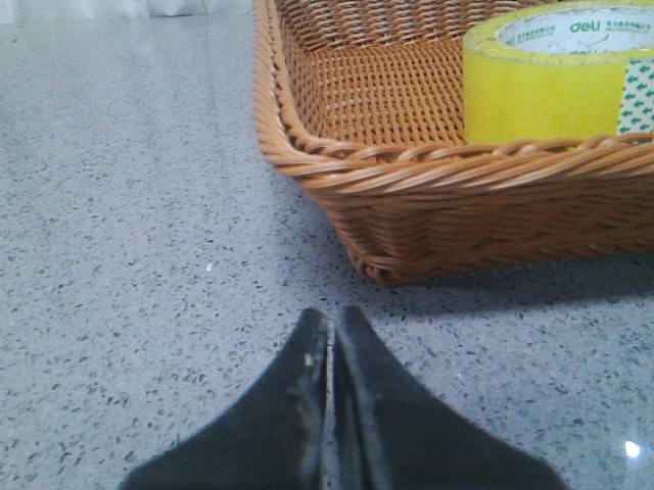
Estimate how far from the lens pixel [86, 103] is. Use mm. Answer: 372 mm, roughly.
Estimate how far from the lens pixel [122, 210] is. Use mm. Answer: 250 mm, roughly.
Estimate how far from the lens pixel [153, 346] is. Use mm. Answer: 177 mm, roughly.
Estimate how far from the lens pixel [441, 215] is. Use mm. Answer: 163 mm, roughly.
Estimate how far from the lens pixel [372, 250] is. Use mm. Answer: 178 mm, roughly.
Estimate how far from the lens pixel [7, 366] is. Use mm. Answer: 172 mm, roughly.
